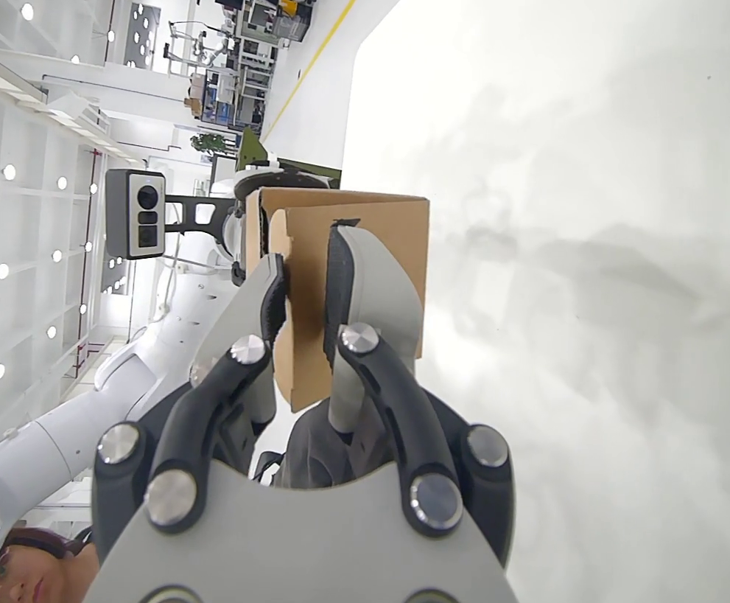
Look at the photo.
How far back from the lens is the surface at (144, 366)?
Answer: It's about 43.0 cm away.
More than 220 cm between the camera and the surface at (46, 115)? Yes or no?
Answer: Yes
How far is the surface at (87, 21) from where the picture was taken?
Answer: Somewhere near 432.7 cm.
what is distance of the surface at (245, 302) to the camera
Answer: I'd say 10.2 cm.
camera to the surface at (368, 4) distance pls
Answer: Its depth is about 204.5 cm.
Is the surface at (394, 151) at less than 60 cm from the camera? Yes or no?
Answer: Yes
